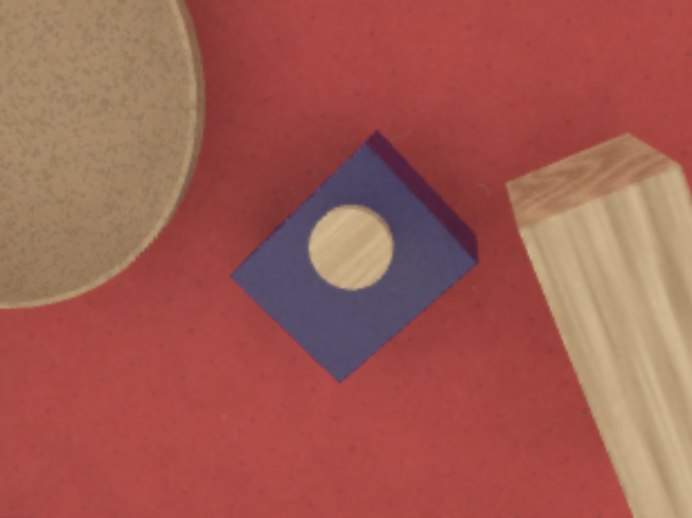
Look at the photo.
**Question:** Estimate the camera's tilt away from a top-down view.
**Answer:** Around 17 deg

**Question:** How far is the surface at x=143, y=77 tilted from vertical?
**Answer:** Around 90 deg

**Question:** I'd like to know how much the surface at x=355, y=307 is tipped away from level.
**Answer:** Around 0 deg

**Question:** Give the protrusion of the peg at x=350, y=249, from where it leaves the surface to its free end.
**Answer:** Around 6 millimetres

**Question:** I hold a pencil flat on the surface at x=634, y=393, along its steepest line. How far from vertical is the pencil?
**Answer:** Around 90 deg

